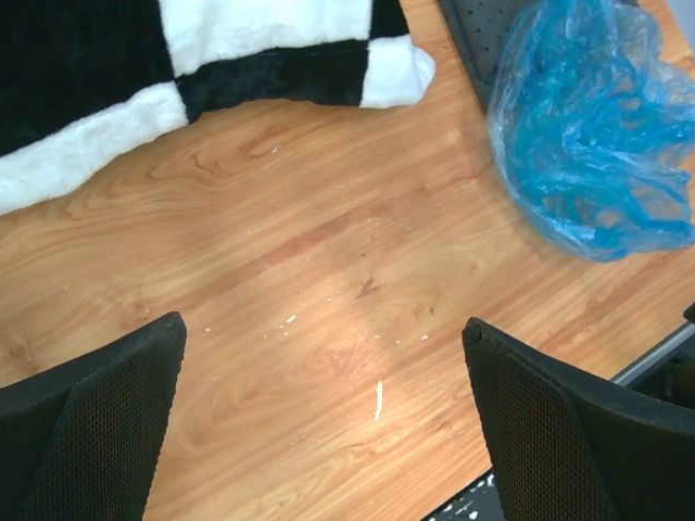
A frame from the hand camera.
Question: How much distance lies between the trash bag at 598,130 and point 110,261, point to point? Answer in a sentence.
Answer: From the trash bag at 598,130 to point 110,261 it is 462 mm.

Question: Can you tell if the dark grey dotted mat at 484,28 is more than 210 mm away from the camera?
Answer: yes

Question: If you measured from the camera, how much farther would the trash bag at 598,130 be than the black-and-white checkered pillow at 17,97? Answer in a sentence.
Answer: The trash bag at 598,130 is farther from the camera than the black-and-white checkered pillow at 17,97 by 220 mm.

